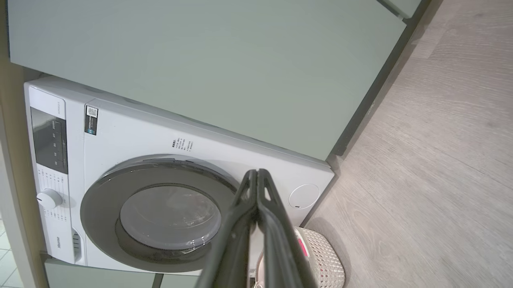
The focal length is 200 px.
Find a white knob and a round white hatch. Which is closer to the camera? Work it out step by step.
White knob: pixel (48, 197), depth ≈ 51.8 cm
Round white hatch: pixel (304, 195), depth ≈ 70.0 cm
Comparison: 51.8 < 70.0
Answer: white knob
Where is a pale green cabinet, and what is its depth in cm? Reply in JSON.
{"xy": [200, 60], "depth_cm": 44.4}
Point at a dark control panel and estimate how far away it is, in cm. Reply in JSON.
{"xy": [47, 140], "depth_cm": 46.1}
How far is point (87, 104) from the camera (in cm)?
43.4
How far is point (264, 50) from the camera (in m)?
0.46
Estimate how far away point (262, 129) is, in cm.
55.7
